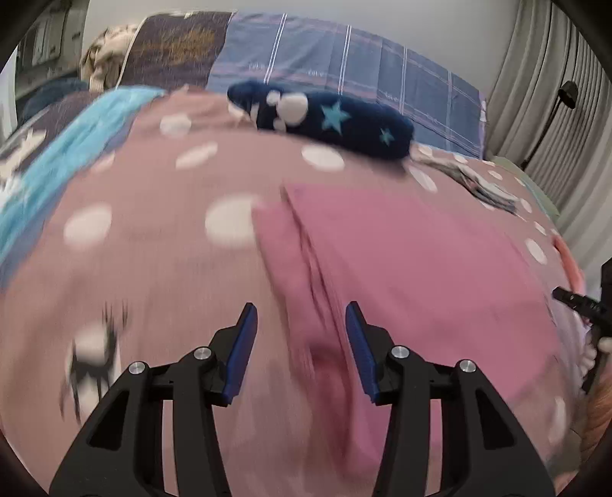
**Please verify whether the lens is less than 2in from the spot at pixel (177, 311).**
No.

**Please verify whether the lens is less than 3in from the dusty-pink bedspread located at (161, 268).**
No.

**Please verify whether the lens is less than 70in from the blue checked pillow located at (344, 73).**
Yes.

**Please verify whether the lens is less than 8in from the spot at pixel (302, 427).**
Yes.

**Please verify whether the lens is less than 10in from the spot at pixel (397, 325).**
Yes.

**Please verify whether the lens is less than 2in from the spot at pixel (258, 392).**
No.

